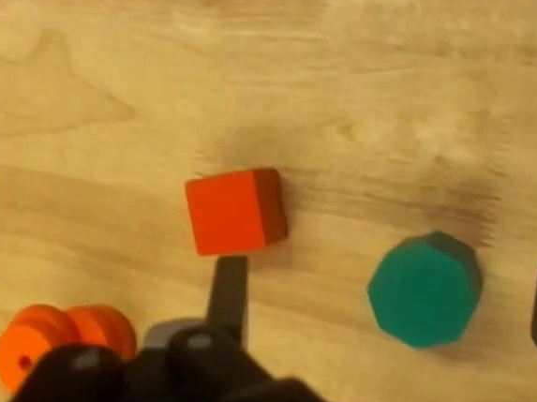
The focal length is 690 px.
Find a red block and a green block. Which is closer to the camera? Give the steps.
Red block: at (235, 201), depth ≈ 28.2 cm
Green block: at (426, 282), depth ≈ 24.8 cm
Depths: 24.8 < 28.2
Answer: green block
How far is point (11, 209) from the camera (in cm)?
35.9
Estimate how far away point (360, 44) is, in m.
0.286
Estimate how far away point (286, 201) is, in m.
0.305
